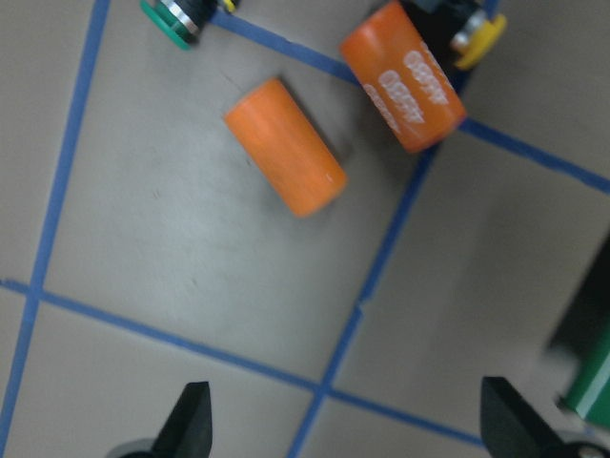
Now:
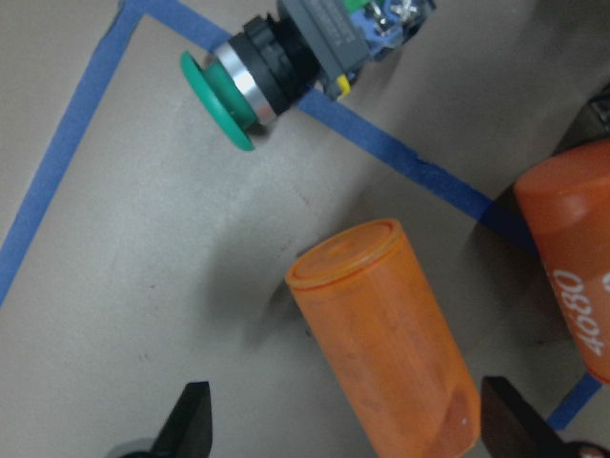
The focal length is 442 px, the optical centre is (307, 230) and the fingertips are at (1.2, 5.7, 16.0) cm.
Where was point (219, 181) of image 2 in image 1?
[177, 75]
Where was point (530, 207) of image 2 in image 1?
[345, 53]
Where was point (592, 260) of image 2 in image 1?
[374, 71]
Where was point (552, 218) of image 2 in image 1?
[358, 51]
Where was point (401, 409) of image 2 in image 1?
[293, 174]
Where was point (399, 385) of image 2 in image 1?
[289, 161]
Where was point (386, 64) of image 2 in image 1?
out of view
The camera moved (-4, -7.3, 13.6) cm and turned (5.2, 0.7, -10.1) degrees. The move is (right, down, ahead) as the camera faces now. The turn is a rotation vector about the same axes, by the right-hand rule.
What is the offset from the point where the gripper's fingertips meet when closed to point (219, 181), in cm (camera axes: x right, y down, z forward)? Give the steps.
Same point in image 1: (177, 75)
Lens distortion: small
With the camera's turn undone = (177, 75) rotated by (-5.2, -0.7, 10.1) degrees = (200, 98)
Disparity in y = 98 − 181 = -83 px
Pixels from centre = 98 − 230 = -132 px
Depth = (focal length × move down − pixels from centre × move ahead) / disparity = (442 × (-7.3) − (-132) × 13.6) / (-83) = (-3226.6 − (-1795.2)) / (-83) = -1431.4 / (-83) = 17.2 cm
Right of the camera = (x − centre x) × depth / focal length = (219 − 307) × 17.2 / 442 = -3.4 cm
Down from the camera = (y − centre y) × depth / focal length = (181 − 230) × 17.2 / 442 = -1.9 cm
From the fingertips = (right, down, depth) − fingertips = (-3.4, -1.9, 17.2) − (1.2, 5.7, 16.0) = (-4.6, -7.6, 1.2) cm
Is that point where the fingertips would close? no
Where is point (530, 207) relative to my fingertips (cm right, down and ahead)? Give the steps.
Same point in image 1: (345, 53)
Lens distortion: small
With the camera's turn undone = (345, 53) rotated by (-5.2, -0.7, 10.1) degrees = (365, 107)
Disparity in x = 365 − 530 = -165 px
Pixels from centre = 365 − 307 = 58 px
Depth = (focal length × move right − pixels from centre × move ahead) / disparity = (442 × (-4) − 58 × 13.6) / (-165) = (-1768 − 788.8) / (-165) = -2556.8 / (-165) = 15.5 cm
Right of the camera = (x − centre x) × depth / focal length = (530 − 307) × 15.5 / 442 = 7.8 cm
Down from the camera = (y − centre y) × depth / focal length = (207 − 230) × 15.5 / 442 = -0.8 cm
From the fingertips = (right, down, depth) − fingertips = (7.8, -0.8, 15.5) − (1.2, 5.7, 16.0) = (6.6, -6.5, -0.5) cm
Is that point where the fingertips would close? no
